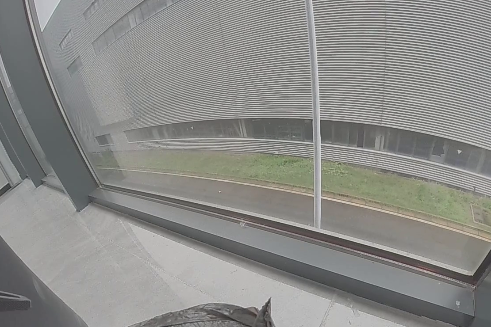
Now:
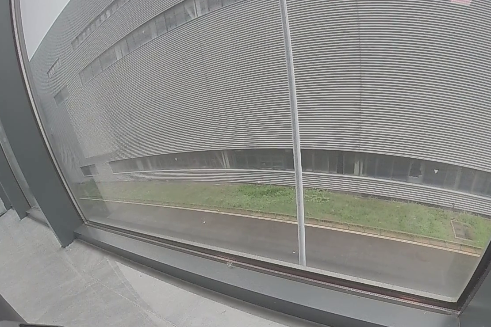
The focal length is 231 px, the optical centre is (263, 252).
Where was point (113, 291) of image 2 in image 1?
[128, 256]
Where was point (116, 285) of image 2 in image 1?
[132, 250]
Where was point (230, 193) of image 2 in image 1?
[247, 160]
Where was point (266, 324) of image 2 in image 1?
[278, 290]
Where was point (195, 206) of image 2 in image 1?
[211, 173]
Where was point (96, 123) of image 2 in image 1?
[112, 91]
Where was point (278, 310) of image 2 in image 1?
[291, 277]
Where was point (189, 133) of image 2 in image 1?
[207, 99]
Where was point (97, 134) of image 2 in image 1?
[112, 101]
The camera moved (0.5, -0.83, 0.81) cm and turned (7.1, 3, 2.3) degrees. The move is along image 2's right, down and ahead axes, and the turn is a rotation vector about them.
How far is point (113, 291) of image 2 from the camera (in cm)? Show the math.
In image 1: (128, 256)
Lens distortion: too large to triangulate
Depth by eye: about 59.5 cm
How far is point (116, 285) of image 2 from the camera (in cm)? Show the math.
In image 1: (132, 250)
Lens distortion: too large to triangulate
Depth by eye: about 61.2 cm
